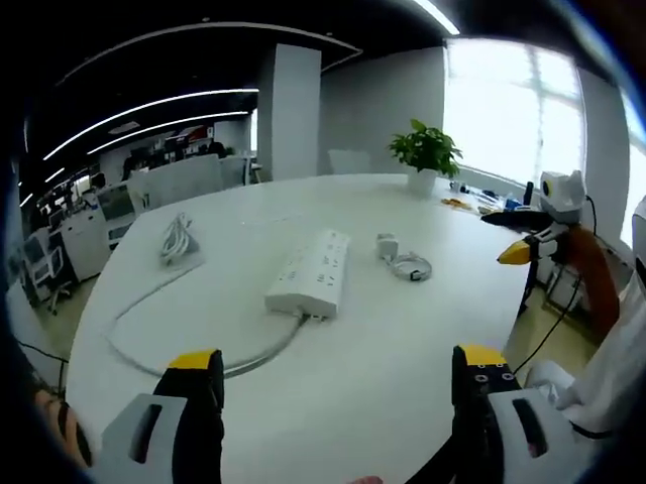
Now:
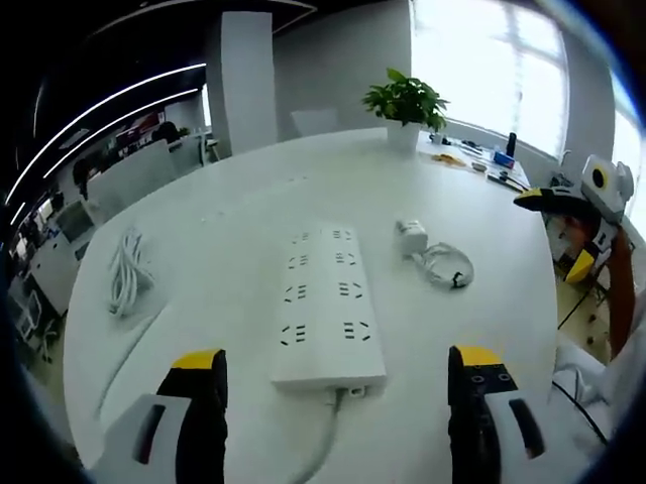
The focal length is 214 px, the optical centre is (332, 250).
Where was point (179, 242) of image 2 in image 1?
[222, 230]
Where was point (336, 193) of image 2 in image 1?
[347, 217]
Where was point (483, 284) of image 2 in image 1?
[441, 283]
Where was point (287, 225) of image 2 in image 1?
[304, 231]
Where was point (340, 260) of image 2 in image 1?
[330, 248]
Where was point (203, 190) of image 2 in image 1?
[245, 201]
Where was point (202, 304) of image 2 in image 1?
[233, 264]
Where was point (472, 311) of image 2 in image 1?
[423, 296]
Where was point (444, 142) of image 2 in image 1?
[462, 190]
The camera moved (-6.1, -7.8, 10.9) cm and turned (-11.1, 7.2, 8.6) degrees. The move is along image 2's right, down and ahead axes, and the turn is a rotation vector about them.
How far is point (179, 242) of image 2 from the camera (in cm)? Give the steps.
In image 1: (222, 230)
Lens distortion: too large to triangulate
Depth ≈ 32.5 cm
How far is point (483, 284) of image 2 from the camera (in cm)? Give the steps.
In image 1: (441, 283)
Lens distortion: too large to triangulate
Depth ≈ 22.6 cm
